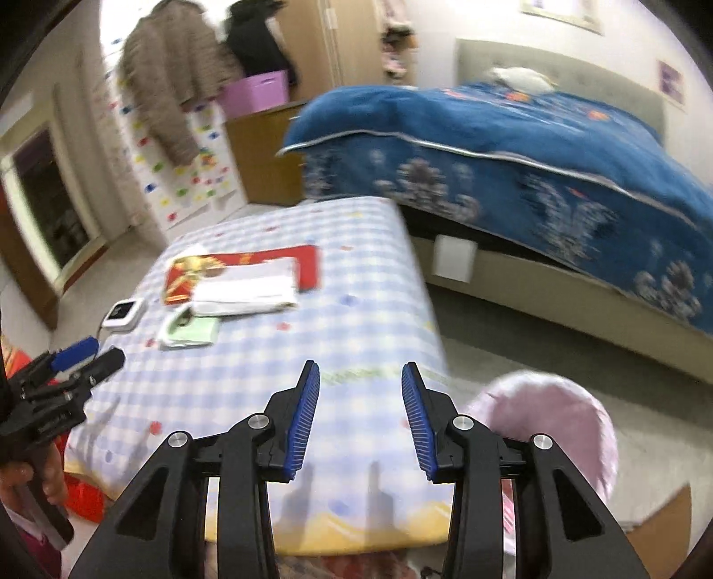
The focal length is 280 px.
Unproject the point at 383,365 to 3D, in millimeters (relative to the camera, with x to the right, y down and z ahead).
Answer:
(19, 52, 226)

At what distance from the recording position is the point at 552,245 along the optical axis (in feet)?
1.378

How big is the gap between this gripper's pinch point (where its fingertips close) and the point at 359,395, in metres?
0.086

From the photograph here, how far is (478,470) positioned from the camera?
0.056 metres

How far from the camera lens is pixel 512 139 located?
344mm

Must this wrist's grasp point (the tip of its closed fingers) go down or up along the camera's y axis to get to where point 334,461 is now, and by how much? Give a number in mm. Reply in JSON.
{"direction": "down", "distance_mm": 75}

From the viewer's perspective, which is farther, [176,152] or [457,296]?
[176,152]

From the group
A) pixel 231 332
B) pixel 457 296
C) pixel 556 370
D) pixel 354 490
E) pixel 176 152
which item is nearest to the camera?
pixel 354 490

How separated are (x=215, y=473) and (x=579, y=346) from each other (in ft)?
3.006

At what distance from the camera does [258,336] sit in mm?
263

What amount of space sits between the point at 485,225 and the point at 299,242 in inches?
13.98

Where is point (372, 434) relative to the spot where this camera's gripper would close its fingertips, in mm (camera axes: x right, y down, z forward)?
(8, 59, 54)

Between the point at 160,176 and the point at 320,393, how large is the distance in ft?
5.088

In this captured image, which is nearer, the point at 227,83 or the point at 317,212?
the point at 317,212

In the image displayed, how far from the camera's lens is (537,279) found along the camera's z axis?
1.683ft

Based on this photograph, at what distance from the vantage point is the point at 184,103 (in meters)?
0.940

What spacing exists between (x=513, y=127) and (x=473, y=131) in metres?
0.078

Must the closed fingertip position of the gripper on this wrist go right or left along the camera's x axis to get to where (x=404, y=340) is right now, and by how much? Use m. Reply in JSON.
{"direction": "right", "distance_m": 0.040}

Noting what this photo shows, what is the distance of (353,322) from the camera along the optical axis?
26.3cm

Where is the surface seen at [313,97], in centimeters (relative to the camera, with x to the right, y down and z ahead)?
(-28.0, -121.5, 127.9)

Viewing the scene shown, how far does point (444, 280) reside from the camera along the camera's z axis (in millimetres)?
650

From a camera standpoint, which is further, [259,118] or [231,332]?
[259,118]

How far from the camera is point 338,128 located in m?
0.470

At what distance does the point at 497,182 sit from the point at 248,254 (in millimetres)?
421

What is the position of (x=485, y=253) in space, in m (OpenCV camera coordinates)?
(0.272, -0.107, 0.547)

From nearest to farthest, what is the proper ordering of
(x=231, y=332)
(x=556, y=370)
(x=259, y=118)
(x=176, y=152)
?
(x=231, y=332) → (x=556, y=370) → (x=176, y=152) → (x=259, y=118)

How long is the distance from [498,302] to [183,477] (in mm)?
686
